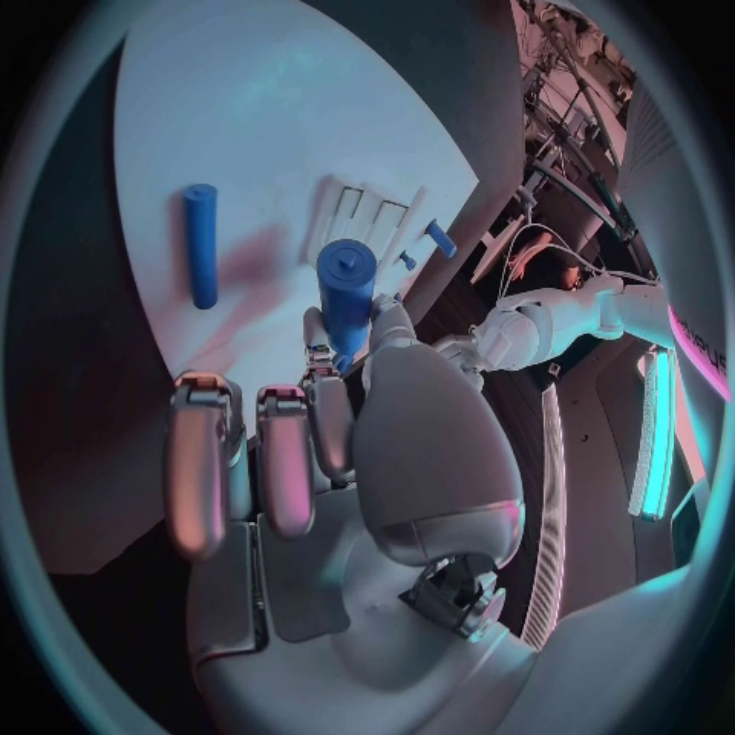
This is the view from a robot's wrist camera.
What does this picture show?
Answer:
A robot hand holds a blue cylinder above a white table with other blue pieces and a white slotted object on it.
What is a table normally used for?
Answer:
Holding things at working height
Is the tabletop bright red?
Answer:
No, the tabletop is white.
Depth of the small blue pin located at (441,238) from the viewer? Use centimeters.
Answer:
~22.6 centimeters
